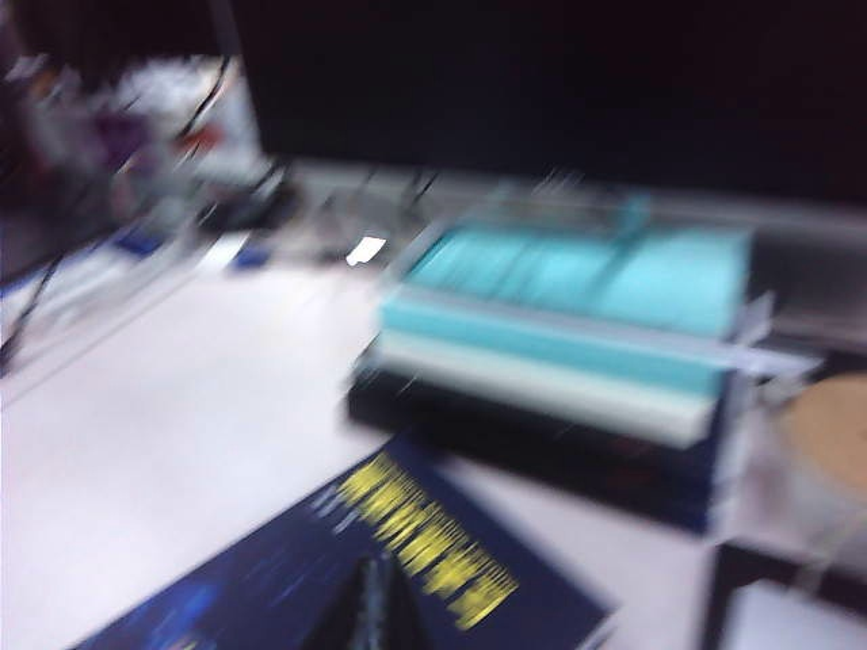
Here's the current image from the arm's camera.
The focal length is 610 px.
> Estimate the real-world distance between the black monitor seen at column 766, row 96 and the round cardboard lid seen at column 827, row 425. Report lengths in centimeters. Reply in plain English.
Close to 19.4 cm.
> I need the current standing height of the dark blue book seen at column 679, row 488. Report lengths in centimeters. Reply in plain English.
Its top is 4.6 cm up.
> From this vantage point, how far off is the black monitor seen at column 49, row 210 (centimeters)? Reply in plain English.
I'd estimate 90.3 cm.
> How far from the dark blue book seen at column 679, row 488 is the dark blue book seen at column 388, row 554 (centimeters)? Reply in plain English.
Estimated: 19.1 cm.
